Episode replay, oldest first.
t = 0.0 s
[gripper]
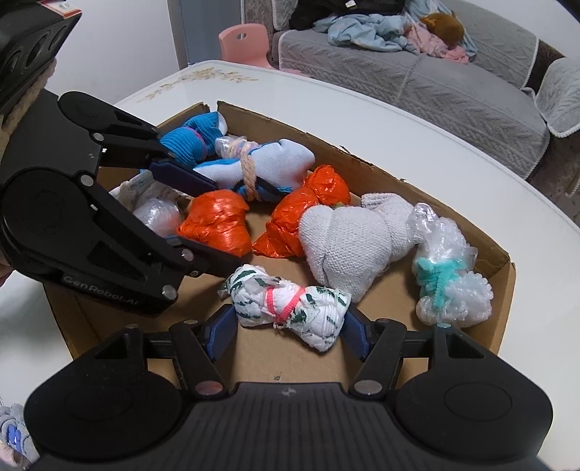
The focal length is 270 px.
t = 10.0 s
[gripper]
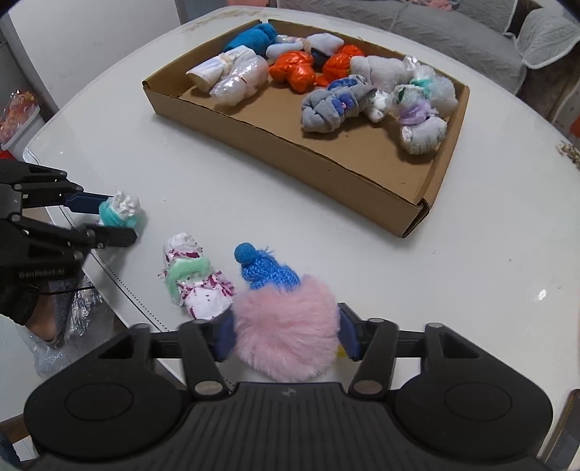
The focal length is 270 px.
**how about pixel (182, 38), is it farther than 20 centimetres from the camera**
Yes

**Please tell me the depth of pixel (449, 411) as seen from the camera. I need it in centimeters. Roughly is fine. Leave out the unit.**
4

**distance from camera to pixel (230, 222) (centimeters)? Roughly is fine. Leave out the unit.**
20

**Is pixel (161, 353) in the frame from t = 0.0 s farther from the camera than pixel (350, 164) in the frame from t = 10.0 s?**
No

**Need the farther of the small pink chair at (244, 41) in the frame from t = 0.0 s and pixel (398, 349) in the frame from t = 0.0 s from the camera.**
small pink chair at (244, 41) in the frame from t = 0.0 s

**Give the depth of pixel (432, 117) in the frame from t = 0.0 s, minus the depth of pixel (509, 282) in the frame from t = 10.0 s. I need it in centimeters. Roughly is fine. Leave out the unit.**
51

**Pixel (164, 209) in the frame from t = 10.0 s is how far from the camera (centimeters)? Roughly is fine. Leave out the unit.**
21

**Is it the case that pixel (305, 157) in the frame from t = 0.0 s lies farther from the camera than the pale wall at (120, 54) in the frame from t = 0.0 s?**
No

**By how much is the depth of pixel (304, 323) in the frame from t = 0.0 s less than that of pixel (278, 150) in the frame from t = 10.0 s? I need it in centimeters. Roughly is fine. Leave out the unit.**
7

